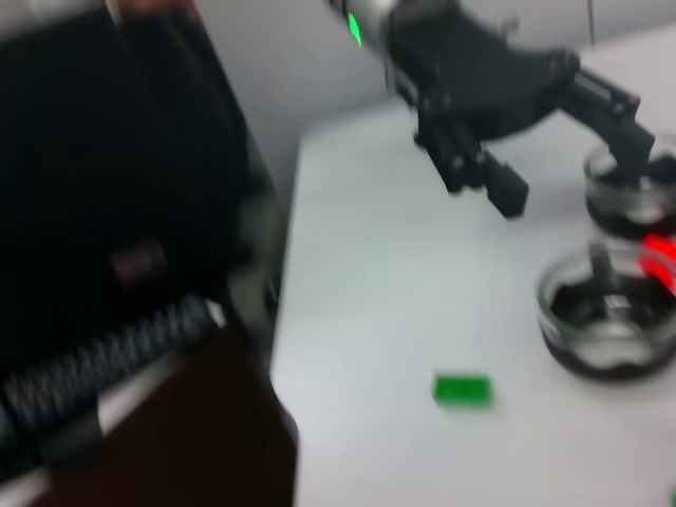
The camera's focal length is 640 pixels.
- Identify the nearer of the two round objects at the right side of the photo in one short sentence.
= It is a clear glass bowl.
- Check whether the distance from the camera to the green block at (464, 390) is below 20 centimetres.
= No.
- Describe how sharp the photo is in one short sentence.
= The whole photo is blurry and lacks fine detail.
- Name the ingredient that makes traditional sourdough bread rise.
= Sourdough starter (wild yeast)
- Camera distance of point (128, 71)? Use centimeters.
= 55.3
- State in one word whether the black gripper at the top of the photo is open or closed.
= Open
